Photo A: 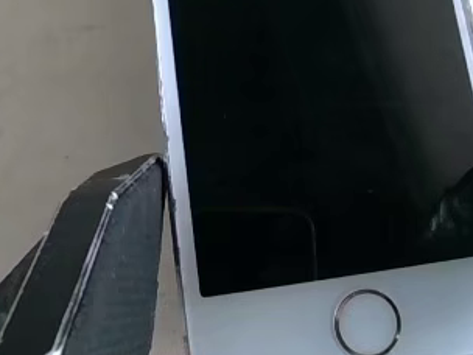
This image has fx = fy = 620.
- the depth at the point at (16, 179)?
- About 0.116 metres
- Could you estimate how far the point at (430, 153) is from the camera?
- About 0.101 metres
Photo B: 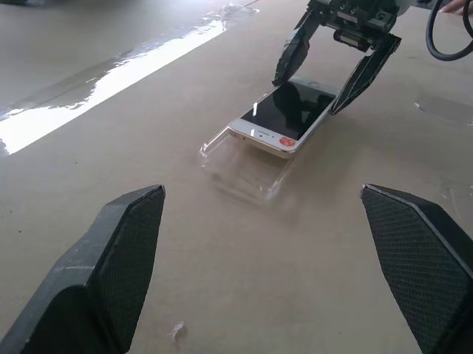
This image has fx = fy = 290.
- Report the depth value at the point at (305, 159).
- About 0.222 metres
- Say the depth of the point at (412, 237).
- About 0.074 metres
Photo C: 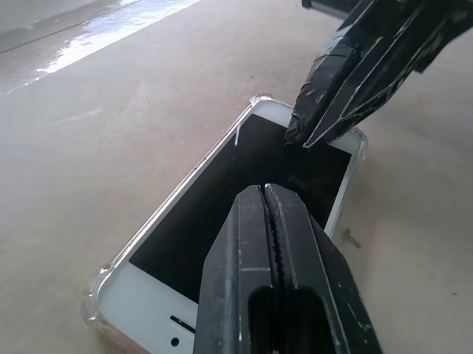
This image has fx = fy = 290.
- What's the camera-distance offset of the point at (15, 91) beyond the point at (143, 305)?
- About 0.059 metres
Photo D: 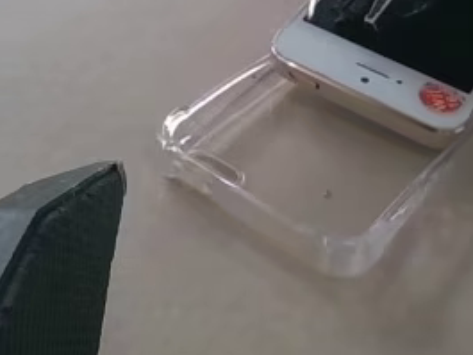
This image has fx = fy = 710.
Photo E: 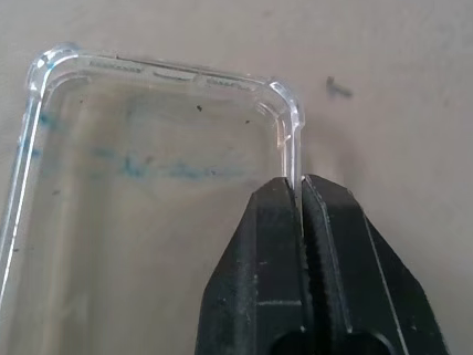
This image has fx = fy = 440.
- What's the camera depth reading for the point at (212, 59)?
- About 0.114 metres
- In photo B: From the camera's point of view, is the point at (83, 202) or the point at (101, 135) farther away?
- The point at (101, 135)
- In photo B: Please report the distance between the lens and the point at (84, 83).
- About 0.269 metres
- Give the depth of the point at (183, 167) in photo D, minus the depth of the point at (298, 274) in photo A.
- 0.073 metres
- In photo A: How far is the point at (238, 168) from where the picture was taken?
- About 0.101 metres
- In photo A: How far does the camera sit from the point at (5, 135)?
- About 0.118 metres
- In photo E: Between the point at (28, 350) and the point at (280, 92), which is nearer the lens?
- The point at (28, 350)
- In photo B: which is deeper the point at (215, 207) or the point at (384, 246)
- The point at (215, 207)
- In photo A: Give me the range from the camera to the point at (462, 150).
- About 0.101 metres
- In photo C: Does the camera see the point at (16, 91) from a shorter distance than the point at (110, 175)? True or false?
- False
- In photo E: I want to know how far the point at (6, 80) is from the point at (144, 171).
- About 0.038 metres
